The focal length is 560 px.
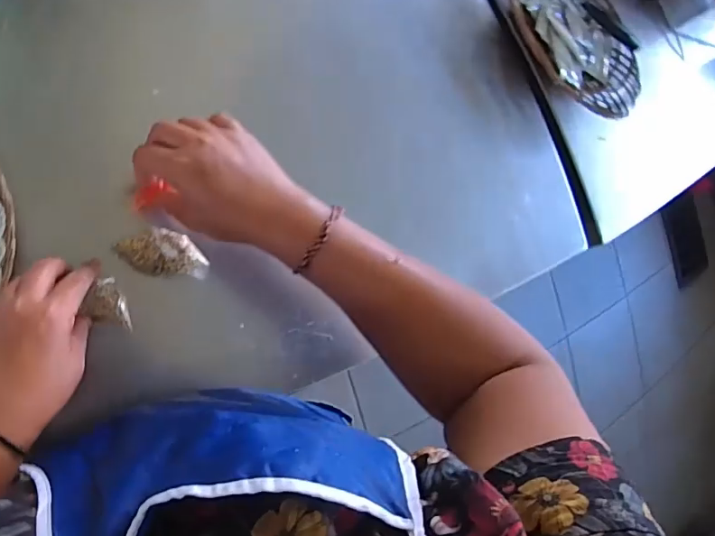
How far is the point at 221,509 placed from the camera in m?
0.226

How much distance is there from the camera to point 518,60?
65.6cm

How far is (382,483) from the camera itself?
23.4 centimetres

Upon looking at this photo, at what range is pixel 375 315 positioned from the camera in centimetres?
38.5

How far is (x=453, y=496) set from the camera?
0.772ft

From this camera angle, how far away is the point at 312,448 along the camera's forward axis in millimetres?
236

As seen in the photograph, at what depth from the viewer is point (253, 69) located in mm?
666

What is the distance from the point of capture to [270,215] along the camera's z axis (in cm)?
37.2

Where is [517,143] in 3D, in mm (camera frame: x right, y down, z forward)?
(193, -138, 622)

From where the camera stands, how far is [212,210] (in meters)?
0.373

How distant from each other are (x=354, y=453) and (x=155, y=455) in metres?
0.094

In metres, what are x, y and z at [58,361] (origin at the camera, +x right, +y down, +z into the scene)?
(-0.185, 0.061, 0.311)

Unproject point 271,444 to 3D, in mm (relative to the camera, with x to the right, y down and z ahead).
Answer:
(-34, 76, 229)
